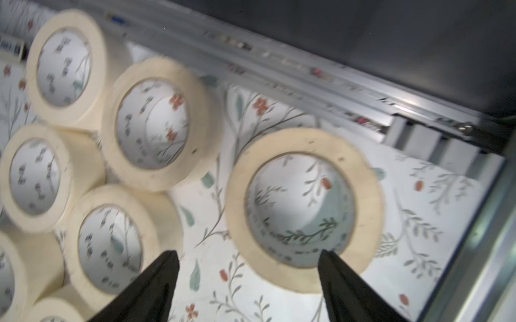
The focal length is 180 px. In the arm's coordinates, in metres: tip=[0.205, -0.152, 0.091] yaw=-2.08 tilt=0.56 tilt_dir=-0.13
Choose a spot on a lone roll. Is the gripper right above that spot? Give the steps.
Lone roll: pixel (303, 210)
Where the gripper would land: (271, 218)
Error right in the image: about 0.030 m
Error up in the image: about 0.009 m
Image right, in the arm's axes = (cos(yaw), sin(yaw)) = (cos(-2.08), sin(-2.08)) = (-0.487, -0.873)
Image up, in the arm's axes = (-sin(yaw), cos(yaw)) = (0.873, -0.487)
Move = error right * image right + error up * image up = 0.030 * (-0.487, -0.873) + 0.009 * (0.873, -0.487) = (-0.007, -0.031) m
New position = tip + move = (0.205, -0.152) + (-0.007, -0.031) = (0.198, -0.183) m
Length of the move = sqrt((-0.007)^2 + (-0.031)^2) = 0.032 m
Lined up (within 0.02 m)? 0.032 >= 0.02, so no
